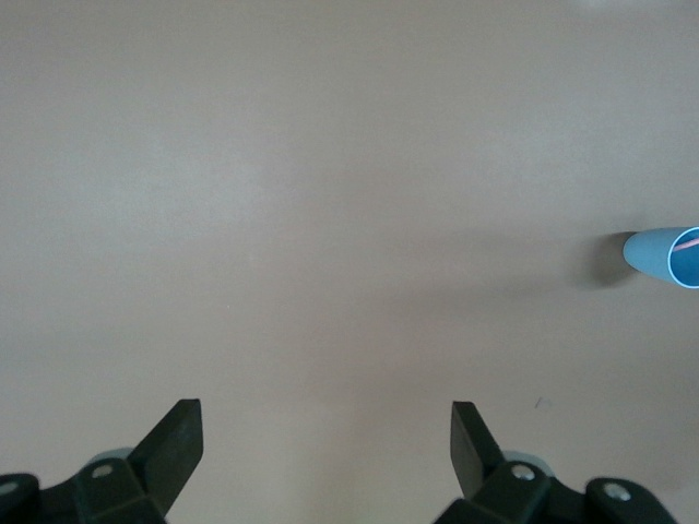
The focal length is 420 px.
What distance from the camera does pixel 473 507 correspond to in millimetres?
86

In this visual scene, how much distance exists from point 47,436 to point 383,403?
51.7 cm

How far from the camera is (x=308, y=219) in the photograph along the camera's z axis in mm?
609

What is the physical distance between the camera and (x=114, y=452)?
0.65 metres

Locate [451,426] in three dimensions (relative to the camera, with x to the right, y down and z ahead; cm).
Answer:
(3.5, 5.7, 15.1)

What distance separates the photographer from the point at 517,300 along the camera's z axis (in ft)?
2.09

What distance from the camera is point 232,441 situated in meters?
0.65

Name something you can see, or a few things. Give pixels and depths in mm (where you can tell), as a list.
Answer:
- cup (665, 254): 528 mm
- chopstick (687, 245)

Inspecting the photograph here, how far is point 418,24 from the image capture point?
22.67 inches

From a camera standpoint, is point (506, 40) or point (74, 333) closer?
point (506, 40)

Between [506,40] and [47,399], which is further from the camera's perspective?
[47,399]

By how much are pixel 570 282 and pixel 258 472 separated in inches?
22.22

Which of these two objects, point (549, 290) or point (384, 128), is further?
point (549, 290)

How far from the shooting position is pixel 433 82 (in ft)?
1.93

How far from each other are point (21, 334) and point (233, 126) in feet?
1.44

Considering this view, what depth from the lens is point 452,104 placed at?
59.2cm

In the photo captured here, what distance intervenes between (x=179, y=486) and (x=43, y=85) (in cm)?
65.4

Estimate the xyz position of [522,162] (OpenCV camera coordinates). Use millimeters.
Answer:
(244, -151, 607)
